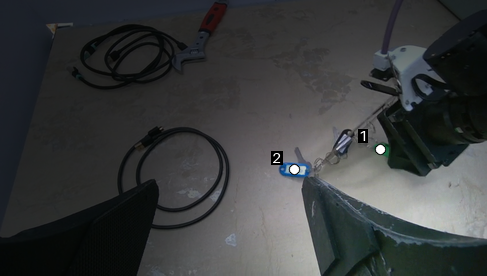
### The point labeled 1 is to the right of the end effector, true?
yes

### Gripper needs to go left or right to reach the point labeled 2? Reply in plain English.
Compared with the jaws, the point labeled 2 is off to the right.

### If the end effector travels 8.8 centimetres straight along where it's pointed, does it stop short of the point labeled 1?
yes

